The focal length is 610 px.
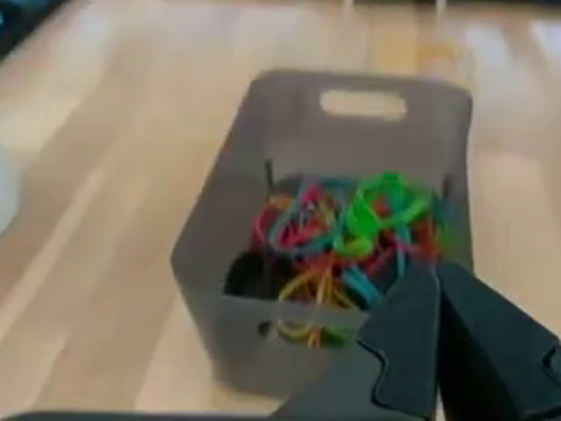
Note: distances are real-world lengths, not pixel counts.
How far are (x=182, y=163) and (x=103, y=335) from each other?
15.3 cm

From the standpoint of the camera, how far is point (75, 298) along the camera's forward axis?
36.2cm

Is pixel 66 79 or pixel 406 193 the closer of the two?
pixel 406 193

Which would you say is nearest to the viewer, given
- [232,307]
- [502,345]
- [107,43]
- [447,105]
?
[502,345]

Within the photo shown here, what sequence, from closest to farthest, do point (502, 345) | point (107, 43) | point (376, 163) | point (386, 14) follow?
point (502, 345) < point (376, 163) < point (107, 43) < point (386, 14)

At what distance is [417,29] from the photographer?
62.0cm

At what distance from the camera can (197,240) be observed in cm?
29.8

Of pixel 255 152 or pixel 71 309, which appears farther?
pixel 255 152

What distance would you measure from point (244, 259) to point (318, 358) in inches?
3.36

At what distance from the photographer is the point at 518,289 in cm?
35.0

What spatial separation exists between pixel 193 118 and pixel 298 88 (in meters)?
0.134

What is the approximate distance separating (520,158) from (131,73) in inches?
13.61

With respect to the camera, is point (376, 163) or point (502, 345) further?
point (376, 163)

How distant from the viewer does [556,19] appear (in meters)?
0.637

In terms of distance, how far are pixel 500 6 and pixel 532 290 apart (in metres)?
0.439

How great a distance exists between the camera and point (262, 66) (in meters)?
0.565

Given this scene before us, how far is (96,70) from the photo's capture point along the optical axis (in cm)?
56.3

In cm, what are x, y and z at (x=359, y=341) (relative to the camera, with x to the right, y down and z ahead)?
(1.0, 1.6, 7.4)

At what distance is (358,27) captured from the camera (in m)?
0.626

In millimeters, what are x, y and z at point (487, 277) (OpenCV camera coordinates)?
(126, 41, 358)

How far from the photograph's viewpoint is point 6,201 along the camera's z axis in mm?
406

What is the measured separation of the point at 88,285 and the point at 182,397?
3.89 inches

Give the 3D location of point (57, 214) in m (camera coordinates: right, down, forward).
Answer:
(-0.144, 0.002, 0.418)
